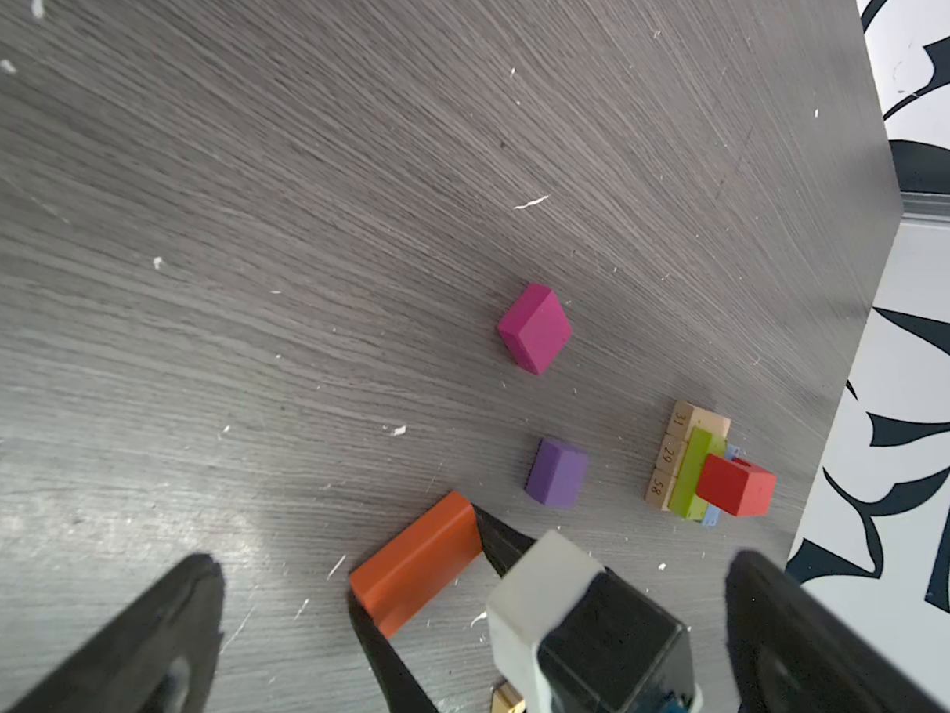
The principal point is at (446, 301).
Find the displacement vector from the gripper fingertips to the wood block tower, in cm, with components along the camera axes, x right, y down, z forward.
15.8, 7.1, 28.7

